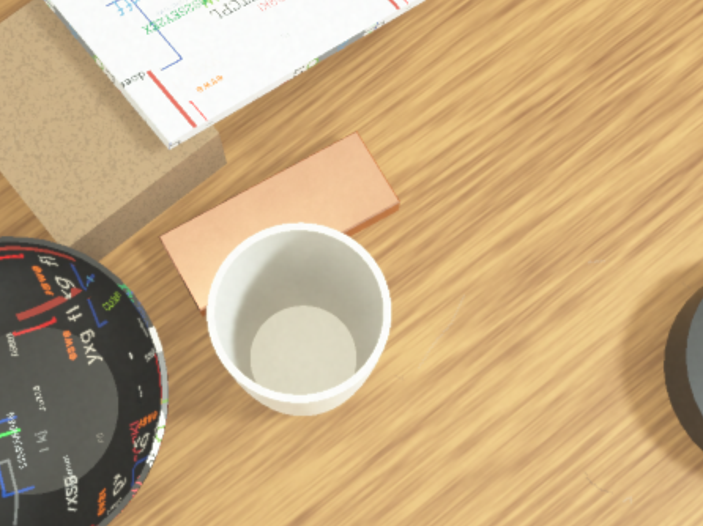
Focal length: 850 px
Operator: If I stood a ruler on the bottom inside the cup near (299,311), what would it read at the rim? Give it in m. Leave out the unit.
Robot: 0.093
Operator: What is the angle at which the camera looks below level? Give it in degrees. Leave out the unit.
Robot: 74
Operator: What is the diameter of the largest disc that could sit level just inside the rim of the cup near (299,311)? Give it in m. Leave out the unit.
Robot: 0.058
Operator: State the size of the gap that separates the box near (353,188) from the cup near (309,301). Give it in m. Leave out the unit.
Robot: 0.012
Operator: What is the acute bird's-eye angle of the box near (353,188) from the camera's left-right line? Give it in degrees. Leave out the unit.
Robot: 30
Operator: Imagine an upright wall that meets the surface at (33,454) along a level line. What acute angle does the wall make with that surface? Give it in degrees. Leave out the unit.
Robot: 90
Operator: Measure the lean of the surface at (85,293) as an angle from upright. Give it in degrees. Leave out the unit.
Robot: 37
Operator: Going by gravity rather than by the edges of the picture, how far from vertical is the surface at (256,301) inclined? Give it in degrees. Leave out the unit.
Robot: 4
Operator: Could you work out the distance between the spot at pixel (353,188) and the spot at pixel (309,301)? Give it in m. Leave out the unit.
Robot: 0.056
